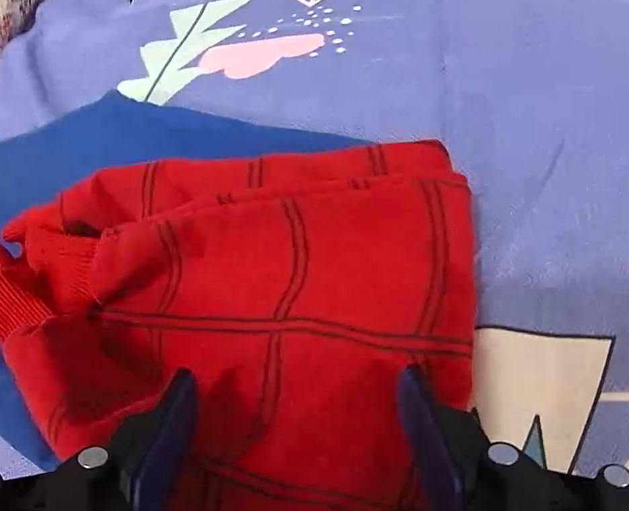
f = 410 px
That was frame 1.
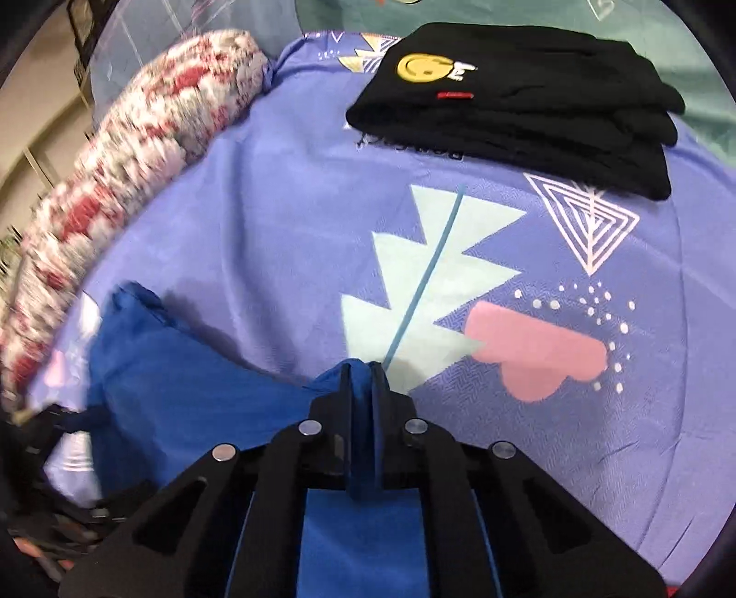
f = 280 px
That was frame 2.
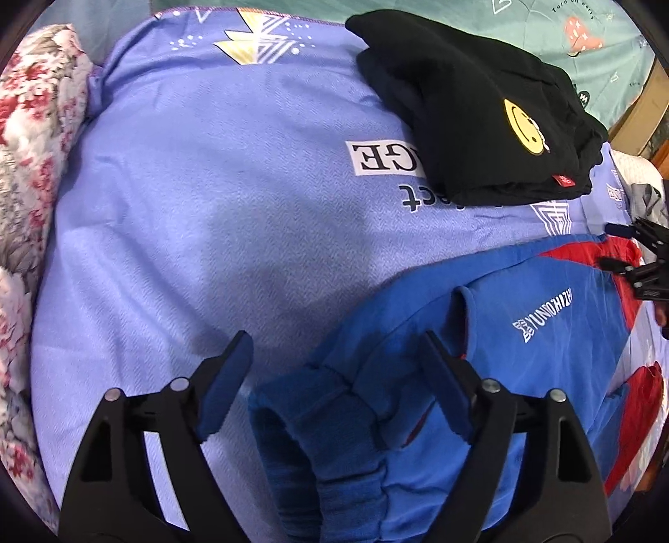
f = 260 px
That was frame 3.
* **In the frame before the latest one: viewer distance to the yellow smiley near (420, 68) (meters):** 0.157
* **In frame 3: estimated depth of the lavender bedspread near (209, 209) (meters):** 0.145
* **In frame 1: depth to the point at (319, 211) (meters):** 0.144
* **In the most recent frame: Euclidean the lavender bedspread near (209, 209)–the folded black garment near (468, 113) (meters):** 0.169
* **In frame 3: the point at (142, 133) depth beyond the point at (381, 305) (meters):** 0.025
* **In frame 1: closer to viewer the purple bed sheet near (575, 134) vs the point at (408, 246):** point at (408, 246)
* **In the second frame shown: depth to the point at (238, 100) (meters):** 0.373
